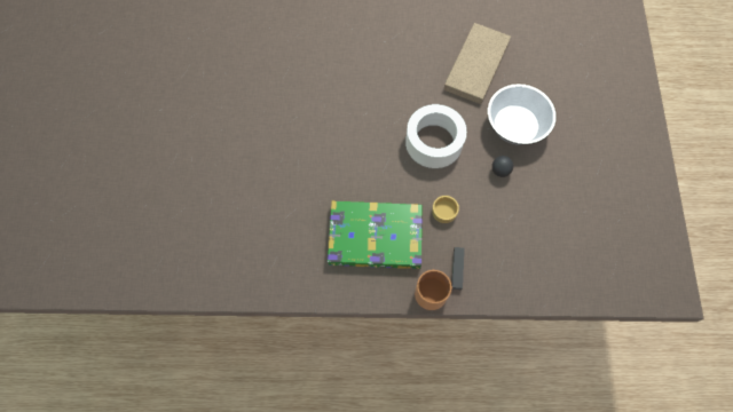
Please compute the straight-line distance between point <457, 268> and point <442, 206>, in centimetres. 12.1
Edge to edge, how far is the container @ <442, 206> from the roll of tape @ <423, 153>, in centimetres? 6.5
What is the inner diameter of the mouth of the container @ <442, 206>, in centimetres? 4.2
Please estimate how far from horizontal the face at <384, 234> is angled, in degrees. 0
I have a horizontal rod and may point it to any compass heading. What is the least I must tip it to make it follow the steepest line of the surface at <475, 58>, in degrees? 0
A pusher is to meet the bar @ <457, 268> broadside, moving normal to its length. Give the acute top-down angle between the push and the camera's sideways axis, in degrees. 5
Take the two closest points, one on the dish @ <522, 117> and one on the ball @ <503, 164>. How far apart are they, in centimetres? 2.9
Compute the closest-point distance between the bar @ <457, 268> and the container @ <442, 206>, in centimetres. 5.0
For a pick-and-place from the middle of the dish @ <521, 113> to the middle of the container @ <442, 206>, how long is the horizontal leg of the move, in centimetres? 23.2
